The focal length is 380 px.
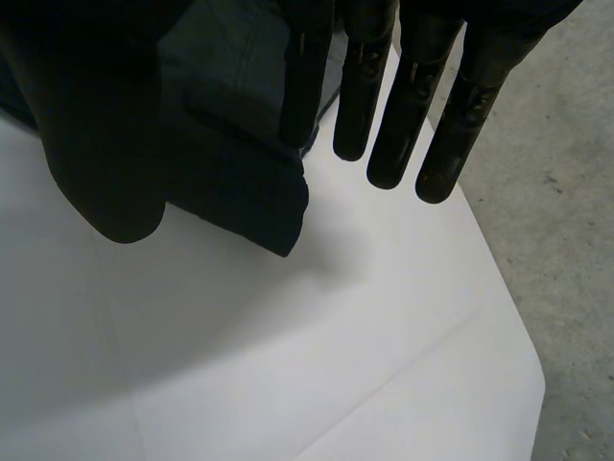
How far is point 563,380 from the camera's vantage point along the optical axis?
0.500 m

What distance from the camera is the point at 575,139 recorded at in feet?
1.603

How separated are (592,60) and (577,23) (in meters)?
0.055

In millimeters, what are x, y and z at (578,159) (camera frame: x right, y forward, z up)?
(358, 487, 88)

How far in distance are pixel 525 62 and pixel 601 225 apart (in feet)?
0.788

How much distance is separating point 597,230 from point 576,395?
0.716 feet

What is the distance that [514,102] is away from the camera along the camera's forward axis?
0.529 m

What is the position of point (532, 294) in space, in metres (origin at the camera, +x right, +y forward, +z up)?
(0.318, 0.520, -0.093)

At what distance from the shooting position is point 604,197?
472mm

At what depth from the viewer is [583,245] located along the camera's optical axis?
485mm

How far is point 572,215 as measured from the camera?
1.614ft

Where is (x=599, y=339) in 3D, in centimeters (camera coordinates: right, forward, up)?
(37.7, 47.8, -14.3)

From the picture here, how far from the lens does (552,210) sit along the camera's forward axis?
0.505m

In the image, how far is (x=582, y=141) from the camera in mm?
484

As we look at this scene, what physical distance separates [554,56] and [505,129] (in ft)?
0.350

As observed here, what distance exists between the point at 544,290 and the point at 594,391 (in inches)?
5.34

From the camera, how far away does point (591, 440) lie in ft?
1.584

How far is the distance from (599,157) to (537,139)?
0.242 ft
